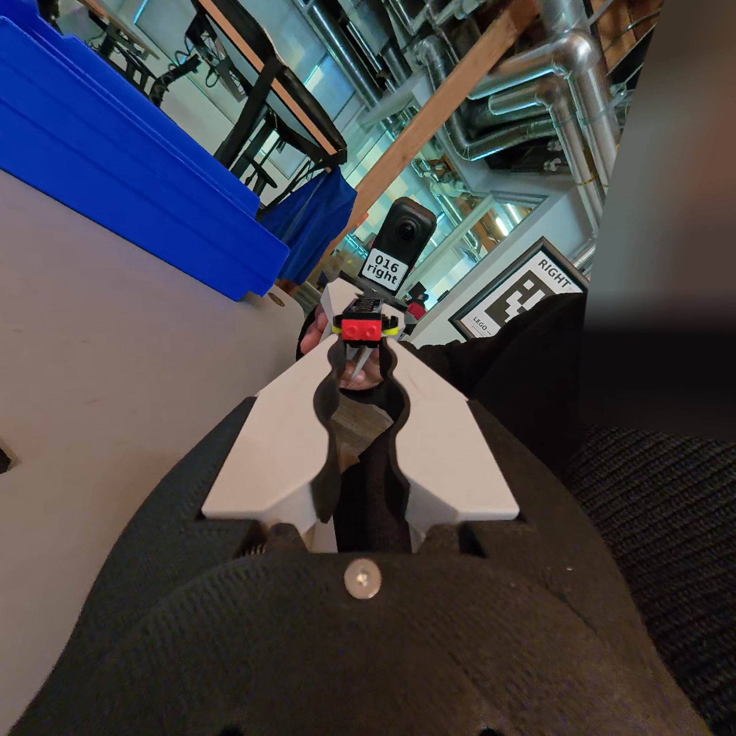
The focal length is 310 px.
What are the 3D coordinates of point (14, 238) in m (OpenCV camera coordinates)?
(-0.246, -0.090, 0.215)

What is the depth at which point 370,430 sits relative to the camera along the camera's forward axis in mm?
704

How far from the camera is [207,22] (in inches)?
46.74

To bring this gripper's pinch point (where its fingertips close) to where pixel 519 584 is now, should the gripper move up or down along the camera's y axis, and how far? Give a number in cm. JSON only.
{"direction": "down", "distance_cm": 4.9}

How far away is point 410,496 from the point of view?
0.070 m

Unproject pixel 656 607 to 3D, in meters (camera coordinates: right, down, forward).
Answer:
(0.139, 0.115, 0.149)

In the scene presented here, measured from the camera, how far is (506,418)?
0.288 metres

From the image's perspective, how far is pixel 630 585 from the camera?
160 mm

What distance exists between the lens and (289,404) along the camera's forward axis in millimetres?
92

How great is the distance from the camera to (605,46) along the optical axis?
7.792 feet

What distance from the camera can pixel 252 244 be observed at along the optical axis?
0.360 meters

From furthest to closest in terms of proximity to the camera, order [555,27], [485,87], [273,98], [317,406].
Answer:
[485,87] > [555,27] > [273,98] > [317,406]

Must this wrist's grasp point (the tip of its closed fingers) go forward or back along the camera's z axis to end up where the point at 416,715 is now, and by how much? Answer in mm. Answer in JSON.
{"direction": "back", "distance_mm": 115}

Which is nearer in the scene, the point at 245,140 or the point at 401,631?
the point at 401,631

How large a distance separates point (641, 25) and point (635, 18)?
0.217ft

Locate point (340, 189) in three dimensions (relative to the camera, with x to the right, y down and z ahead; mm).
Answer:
(-161, -1063, 1835)

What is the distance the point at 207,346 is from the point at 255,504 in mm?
264

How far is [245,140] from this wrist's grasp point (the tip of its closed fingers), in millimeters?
1628

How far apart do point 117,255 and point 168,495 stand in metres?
0.323

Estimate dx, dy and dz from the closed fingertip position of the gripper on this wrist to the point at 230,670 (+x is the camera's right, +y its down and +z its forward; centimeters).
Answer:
(-1.8, 5.5, -11.2)

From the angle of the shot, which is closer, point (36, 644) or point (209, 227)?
point (36, 644)

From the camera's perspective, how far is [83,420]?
0.534 ft

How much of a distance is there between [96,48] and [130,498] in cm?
514.8

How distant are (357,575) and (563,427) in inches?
9.46

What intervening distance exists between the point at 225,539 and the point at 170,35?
751.5cm

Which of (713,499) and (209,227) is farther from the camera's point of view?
(209,227)

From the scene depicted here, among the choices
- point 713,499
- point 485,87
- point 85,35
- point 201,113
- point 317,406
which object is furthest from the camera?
point 201,113
